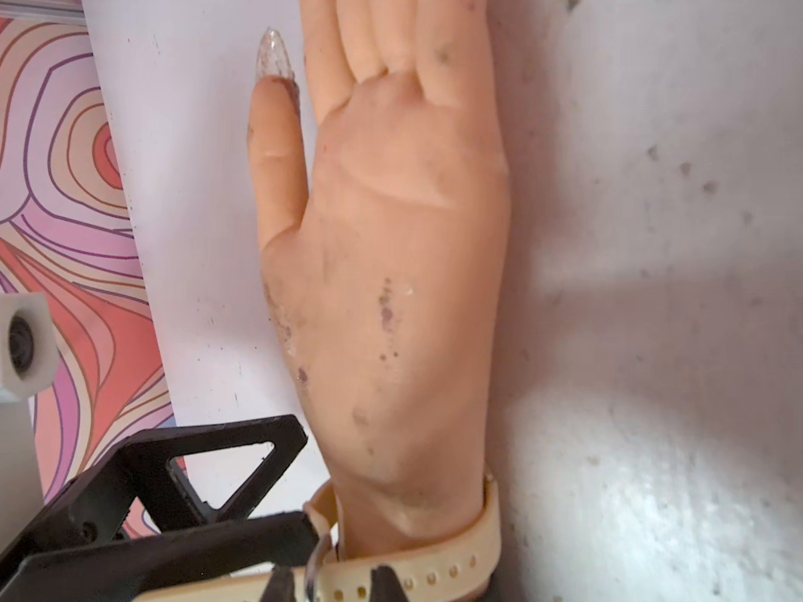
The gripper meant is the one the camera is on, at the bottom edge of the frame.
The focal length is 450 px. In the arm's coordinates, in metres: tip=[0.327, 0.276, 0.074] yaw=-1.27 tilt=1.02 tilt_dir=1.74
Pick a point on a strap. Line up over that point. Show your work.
Strap: at (442, 572)
Going straight down, the gripper lands at: (490, 511)
Offset right in the picture ~ 0.000 m
Offset up in the picture ~ -0.009 m
Picture right, in the arm's axes = (cos(yaw), sin(yaw)) = (cos(-1.27), sin(-1.27)) = (0.296, -0.955)
Picture up, in the arm's axes = (-sin(yaw), cos(yaw)) = (0.955, 0.296)
Move = offset right * picture right + offset up * picture up = 0.000 * (0.296, -0.955) + (-0.009) * (0.955, 0.296) = (-0.009, -0.003) m
New position = tip + move = (0.327, 0.276) + (-0.009, -0.003) = (0.318, 0.273) m
Distance to move = sqrt((-0.009)**2 + (-0.003)**2) = 0.009 m
Lined up before moving (within 0.02 m)? 0.009 < 0.02, so yes
